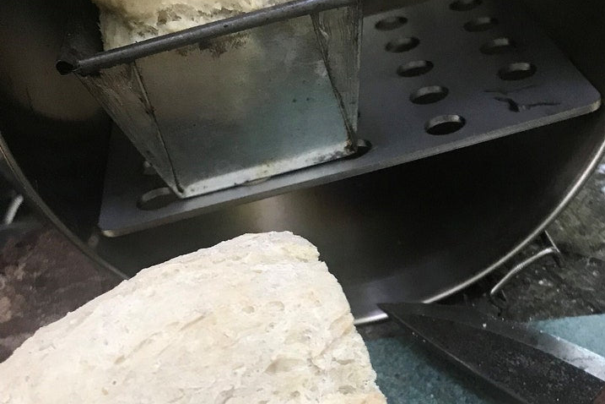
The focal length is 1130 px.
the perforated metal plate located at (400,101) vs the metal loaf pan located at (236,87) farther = The perforated metal plate.
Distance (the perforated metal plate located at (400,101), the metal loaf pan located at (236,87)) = 2.3 inches.
